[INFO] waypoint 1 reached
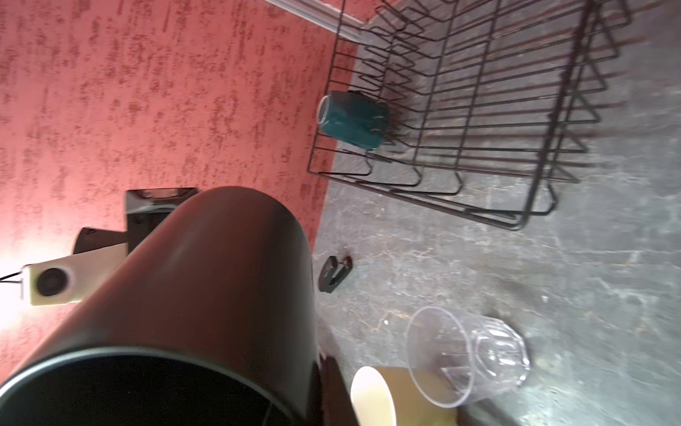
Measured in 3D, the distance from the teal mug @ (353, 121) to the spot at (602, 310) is 376 mm.
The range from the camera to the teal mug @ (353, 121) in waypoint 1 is 509 mm.
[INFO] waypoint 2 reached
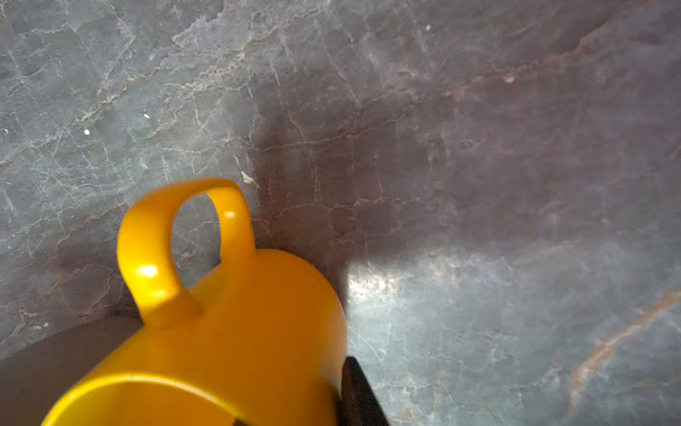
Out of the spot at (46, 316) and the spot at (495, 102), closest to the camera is the spot at (495, 102).
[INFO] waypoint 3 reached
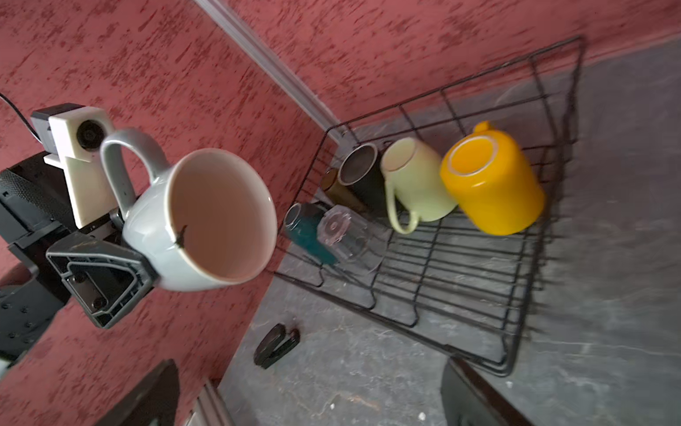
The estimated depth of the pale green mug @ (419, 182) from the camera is 415 mm.
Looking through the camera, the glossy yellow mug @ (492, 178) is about 325 mm away.
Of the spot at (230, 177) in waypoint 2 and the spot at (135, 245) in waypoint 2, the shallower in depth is the spot at (135, 245) in waypoint 2.
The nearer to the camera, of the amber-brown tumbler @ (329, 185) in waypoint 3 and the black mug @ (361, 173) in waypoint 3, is the black mug.
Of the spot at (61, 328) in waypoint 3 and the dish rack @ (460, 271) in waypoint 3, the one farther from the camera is the spot at (61, 328) in waypoint 3.
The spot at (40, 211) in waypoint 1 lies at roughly 561 mm from the camera.
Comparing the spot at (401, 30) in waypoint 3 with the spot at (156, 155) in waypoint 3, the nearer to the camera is the spot at (156, 155) in waypoint 3.
